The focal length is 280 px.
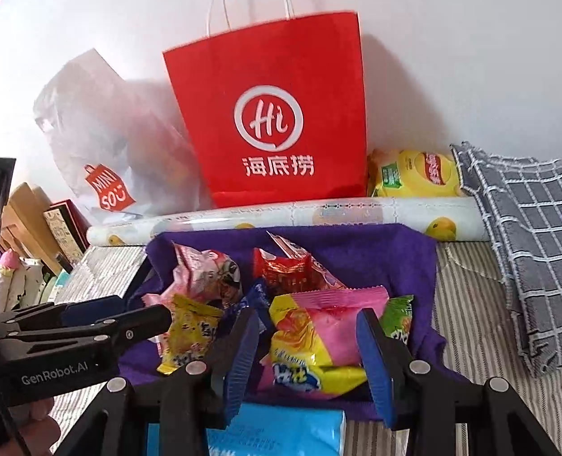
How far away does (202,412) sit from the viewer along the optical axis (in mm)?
61

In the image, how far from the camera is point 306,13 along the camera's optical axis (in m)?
0.294

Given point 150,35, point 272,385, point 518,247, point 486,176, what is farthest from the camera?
point 150,35

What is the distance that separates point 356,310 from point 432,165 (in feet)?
0.991

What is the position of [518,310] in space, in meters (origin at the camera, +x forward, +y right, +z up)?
(0.192, 0.238, -0.081)

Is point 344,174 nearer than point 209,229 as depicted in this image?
Yes

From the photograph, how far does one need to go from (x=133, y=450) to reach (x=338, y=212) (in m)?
0.305

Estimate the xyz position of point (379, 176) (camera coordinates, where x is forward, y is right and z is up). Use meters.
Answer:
(0.362, 0.136, 0.073)

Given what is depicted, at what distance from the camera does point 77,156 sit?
13.24 inches

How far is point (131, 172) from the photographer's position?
35.5 cm

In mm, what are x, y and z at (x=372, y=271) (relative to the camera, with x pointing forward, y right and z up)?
(290, 100, -48)

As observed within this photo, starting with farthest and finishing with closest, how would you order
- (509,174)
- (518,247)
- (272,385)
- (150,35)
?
(150,35) → (509,174) → (518,247) → (272,385)

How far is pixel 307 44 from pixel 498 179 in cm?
27.0

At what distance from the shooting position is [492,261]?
271 mm

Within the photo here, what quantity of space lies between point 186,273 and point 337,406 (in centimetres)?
18.2

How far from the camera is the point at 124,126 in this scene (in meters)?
0.325

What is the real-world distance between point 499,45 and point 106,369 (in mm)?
539

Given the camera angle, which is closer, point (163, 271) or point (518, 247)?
point (518, 247)

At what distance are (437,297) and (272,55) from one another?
0.313 meters

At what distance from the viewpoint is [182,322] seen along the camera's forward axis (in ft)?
0.728

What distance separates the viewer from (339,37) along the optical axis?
0.714 feet

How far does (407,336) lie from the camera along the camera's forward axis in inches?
7.44

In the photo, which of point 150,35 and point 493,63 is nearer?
point 493,63
